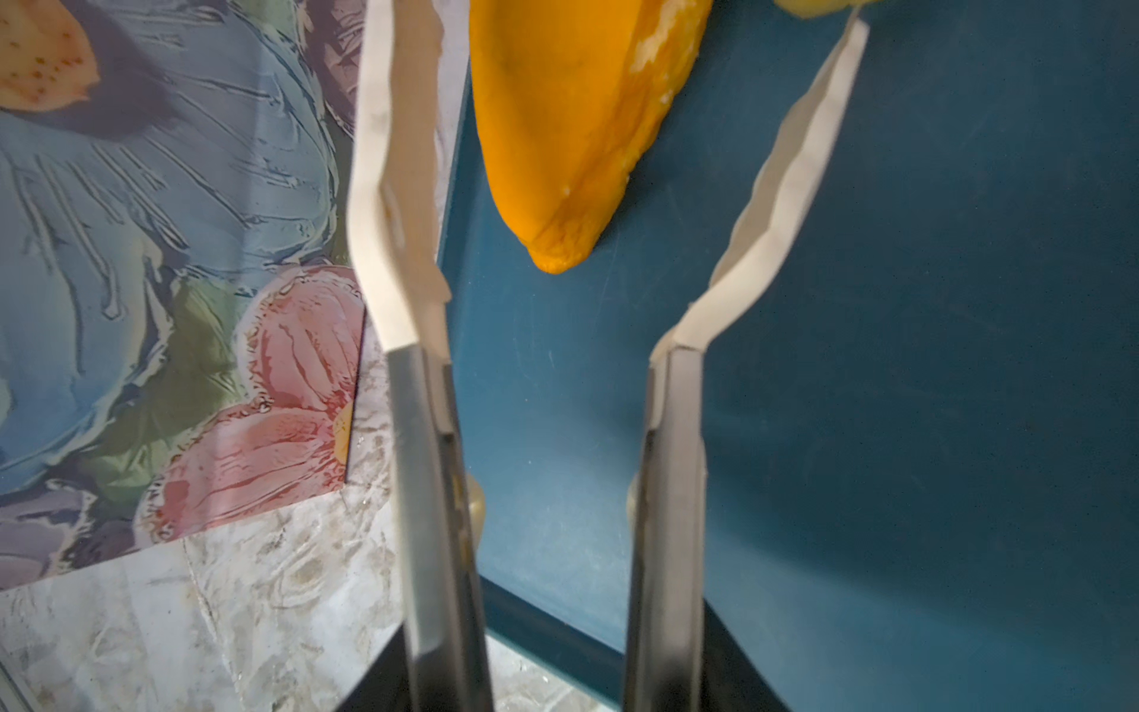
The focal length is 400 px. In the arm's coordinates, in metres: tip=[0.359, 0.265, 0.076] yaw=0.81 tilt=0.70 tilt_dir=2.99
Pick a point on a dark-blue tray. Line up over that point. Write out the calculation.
Dark-blue tray: pixel (923, 384)
Where the gripper would land: (619, 518)
Error right in the picture ≈ 0.086 m
Error up in the picture ≈ 0.043 m
Picture right, in the arm's axes = (cos(yaw), sin(yaw)) = (cos(0.81), sin(0.81)) = (0.689, 0.724)
Picture up, in the arm's axes = (-sin(yaw), cos(yaw)) = (-0.724, 0.689)
Move = error right * picture right + error up * picture up = 0.086 * (0.689, 0.724) + 0.043 * (-0.724, 0.689) = (0.028, 0.092) m
Target = tip + move = (0.359, 0.265) + (0.028, 0.092) = (0.387, 0.357) m
Distance to move = sqrt(0.028^2 + 0.092^2) = 0.096 m
Lined up to begin with (within 0.02 m)? 0.096 >= 0.02, so no
